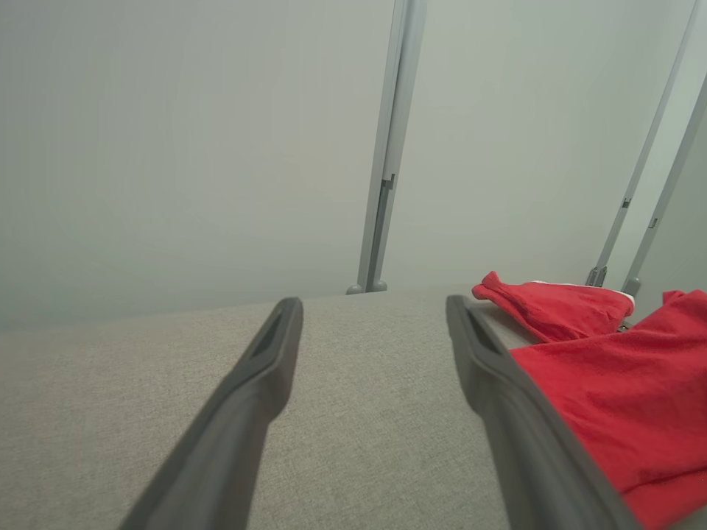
Prompt: Camera-to-spot at (432,340) range in centimetres?
Response: 40.1

Prompt: depth check: the spot at (6,338) vs the pale wall at (130,148), which is farther
Response: pale wall at (130,148)

Prompt: am i right that the spot at (356,42) is further from camera than the metal post at (387,148)
Response: no

Prompt: Looking at this photo, would you say the spot at (216,428) is nearer to the camera than the spot at (234,238)?
Response: yes

